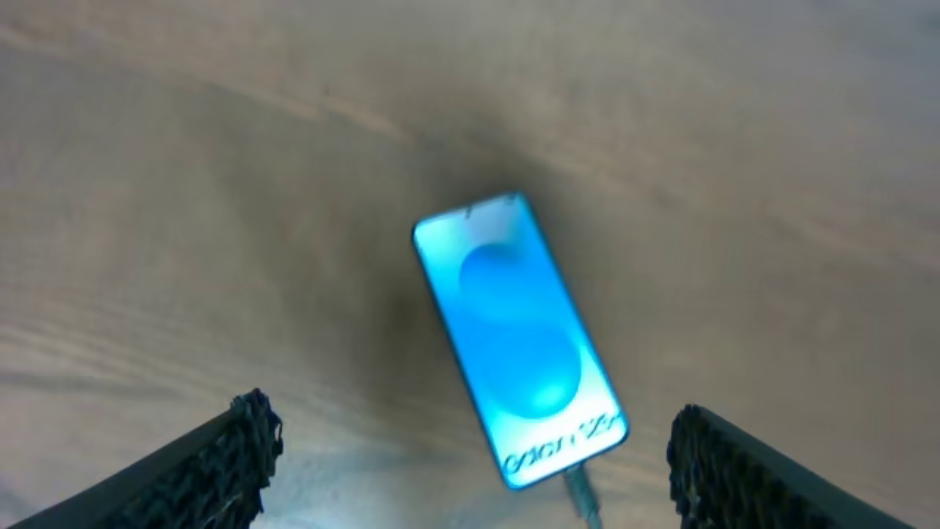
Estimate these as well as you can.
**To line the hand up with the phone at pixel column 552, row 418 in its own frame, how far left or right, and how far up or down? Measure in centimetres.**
right 4.3, then down 11.3

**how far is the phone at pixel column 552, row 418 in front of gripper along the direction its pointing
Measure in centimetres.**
12.2

